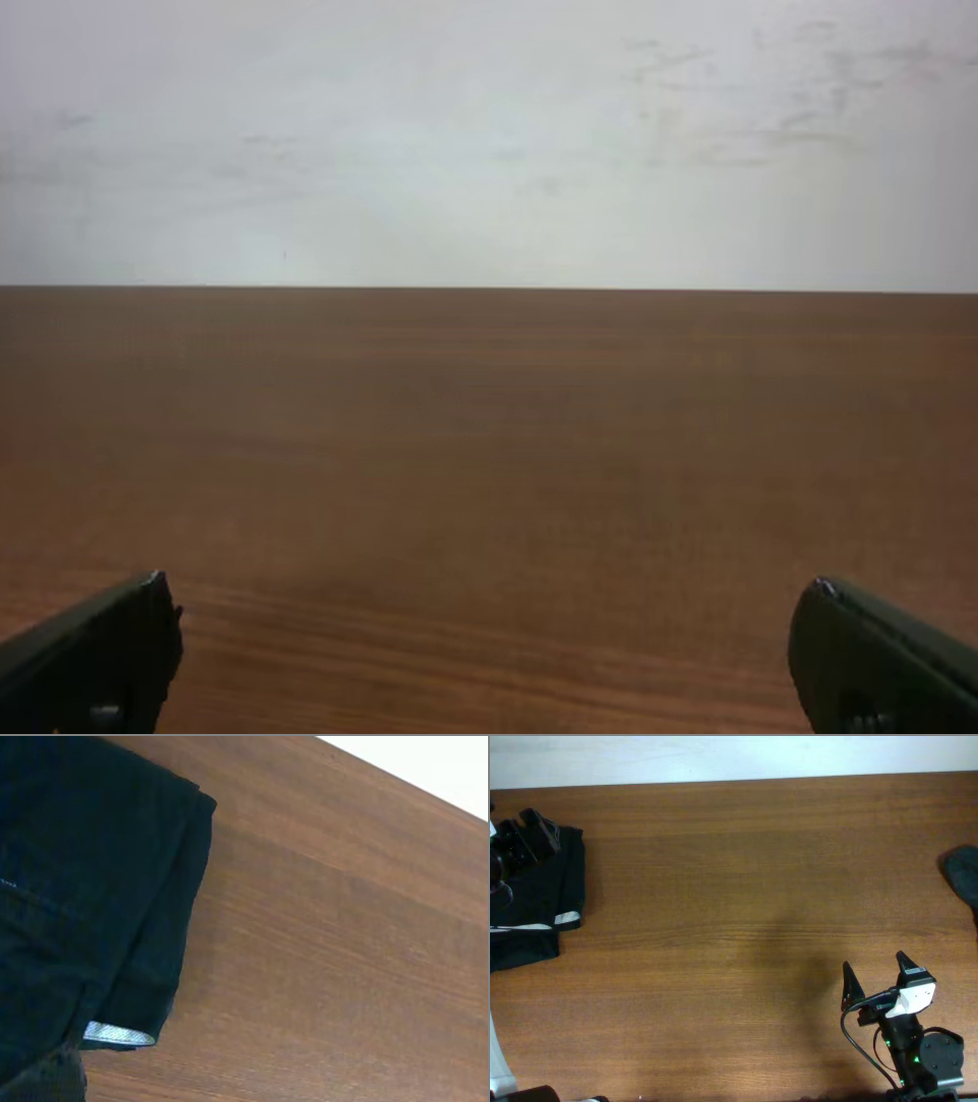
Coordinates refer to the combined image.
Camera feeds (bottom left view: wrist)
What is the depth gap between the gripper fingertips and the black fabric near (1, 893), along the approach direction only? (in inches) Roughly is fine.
8 in
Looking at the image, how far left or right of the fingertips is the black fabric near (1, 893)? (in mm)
left by 202 mm
